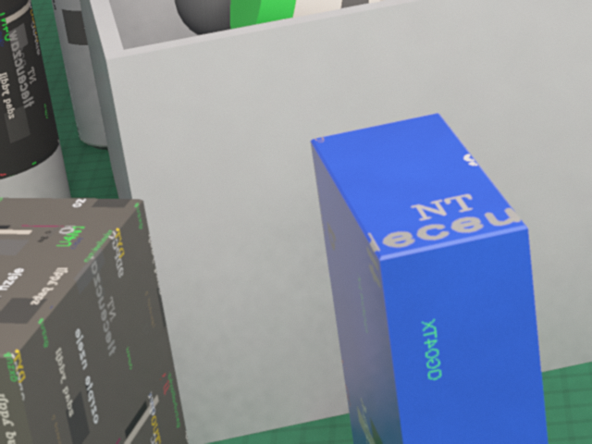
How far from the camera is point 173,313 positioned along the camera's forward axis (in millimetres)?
754

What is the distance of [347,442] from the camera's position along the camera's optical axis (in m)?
0.767

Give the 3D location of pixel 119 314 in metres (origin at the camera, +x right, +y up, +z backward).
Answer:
(-0.054, -0.029, -0.593)

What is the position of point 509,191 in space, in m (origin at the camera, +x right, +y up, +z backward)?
(0.084, 0.012, -0.759)

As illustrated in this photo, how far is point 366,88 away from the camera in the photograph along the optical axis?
2.395 ft

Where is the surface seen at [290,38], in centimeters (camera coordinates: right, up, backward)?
(-0.2, 6.9, -71.6)

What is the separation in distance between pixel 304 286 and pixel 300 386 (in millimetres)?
45

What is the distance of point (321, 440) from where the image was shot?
0.771 m

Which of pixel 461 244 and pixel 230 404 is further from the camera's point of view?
pixel 230 404

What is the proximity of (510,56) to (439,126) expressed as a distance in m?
0.142

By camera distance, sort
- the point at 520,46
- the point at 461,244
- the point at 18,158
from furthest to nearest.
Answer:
1. the point at 18,158
2. the point at 520,46
3. the point at 461,244

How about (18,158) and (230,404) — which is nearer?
(230,404)

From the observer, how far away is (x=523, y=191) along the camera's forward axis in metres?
0.760

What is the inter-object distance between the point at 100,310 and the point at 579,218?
259 mm

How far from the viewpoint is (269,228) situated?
29.39 inches

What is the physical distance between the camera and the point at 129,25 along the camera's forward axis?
3.313 ft

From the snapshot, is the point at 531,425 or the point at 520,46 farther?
the point at 520,46

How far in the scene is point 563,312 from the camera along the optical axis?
0.786 metres

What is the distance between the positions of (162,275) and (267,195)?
52mm

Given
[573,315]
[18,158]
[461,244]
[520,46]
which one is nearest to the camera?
[461,244]

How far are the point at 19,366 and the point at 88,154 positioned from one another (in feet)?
1.805

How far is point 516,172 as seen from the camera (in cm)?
75.6
